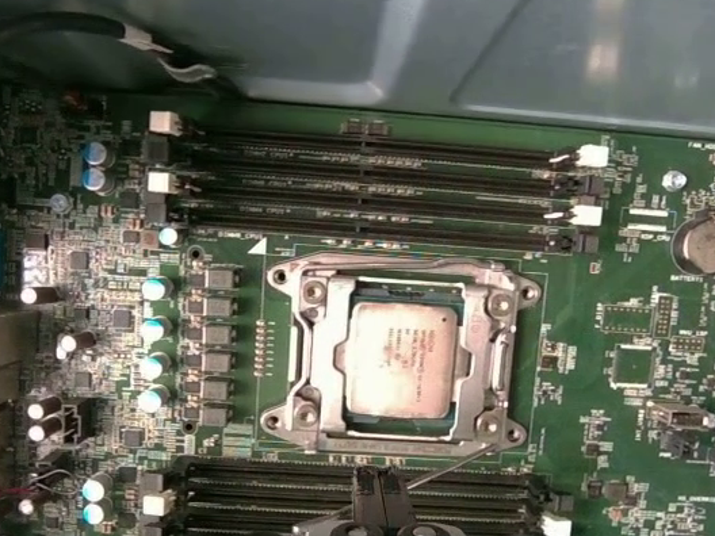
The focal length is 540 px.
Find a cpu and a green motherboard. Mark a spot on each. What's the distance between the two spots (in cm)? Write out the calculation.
Cpu: pixel (402, 358), depth ~ 20.3 cm
Green motherboard: pixel (624, 318), depth ~ 21.2 cm
Difference across the image ~ 9.1 cm
Depth difference = 21.2 - 20.3 = 0.9 cm
Straight-line distance = sqrt(difference across the image**2 + depth difference**2) = sqrt(9.1**2 + 0.9**2) = 9.1 cm
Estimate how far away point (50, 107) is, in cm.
19.8
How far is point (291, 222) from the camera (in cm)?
20.0
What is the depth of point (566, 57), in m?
0.145
